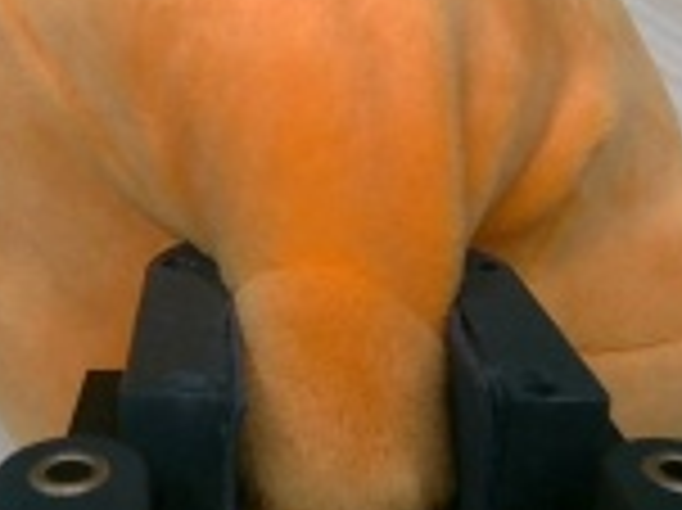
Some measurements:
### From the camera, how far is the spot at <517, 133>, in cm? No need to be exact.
Approximately 10 centimeters.

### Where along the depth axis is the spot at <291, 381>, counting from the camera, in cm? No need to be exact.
8 centimeters, roughly.

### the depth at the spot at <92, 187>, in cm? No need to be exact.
The depth is 11 centimeters.

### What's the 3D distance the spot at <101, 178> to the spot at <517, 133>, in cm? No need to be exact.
Roughly 4 centimeters.

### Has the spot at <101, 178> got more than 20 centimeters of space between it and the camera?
no

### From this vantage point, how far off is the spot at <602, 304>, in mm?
Around 133 millimeters.

